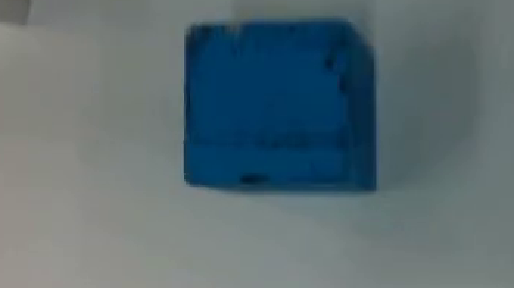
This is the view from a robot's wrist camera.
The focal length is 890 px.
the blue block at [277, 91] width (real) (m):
0.061
